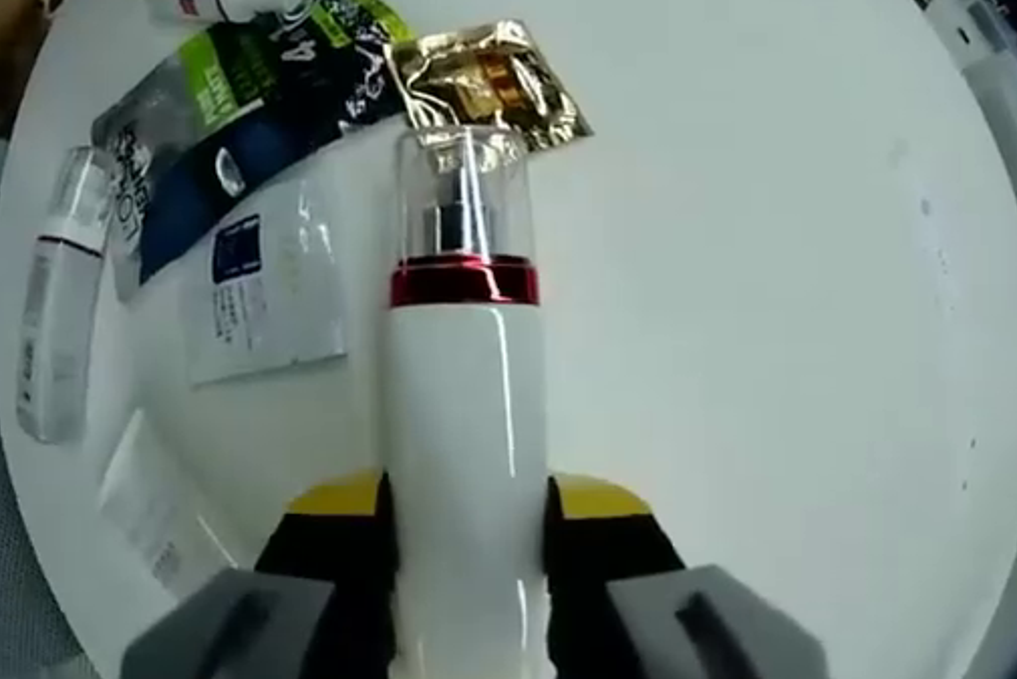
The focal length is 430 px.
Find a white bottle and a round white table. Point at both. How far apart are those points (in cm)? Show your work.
White bottle: pixel (464, 450), depth ~ 8.6 cm
Round white table: pixel (784, 168), depth ~ 15.2 cm
Offset across the image ~ 17.0 cm
Depth offset = 15.2 - 8.6 = 6.6 cm
Total distance = sqrt(offset across the image**2 + depth offset**2) = sqrt(17.0**2 + 6.6**2) = 18.2 cm
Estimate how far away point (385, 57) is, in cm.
14.8
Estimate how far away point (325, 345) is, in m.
0.128
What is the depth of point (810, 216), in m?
0.147
